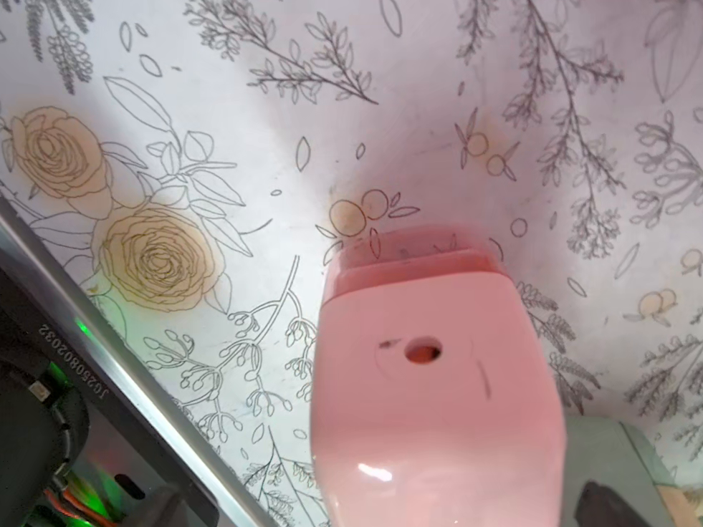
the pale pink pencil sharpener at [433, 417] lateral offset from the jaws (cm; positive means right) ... 0.9
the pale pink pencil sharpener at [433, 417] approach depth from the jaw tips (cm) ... 0.8
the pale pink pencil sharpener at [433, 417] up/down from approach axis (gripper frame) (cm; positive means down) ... -1.3
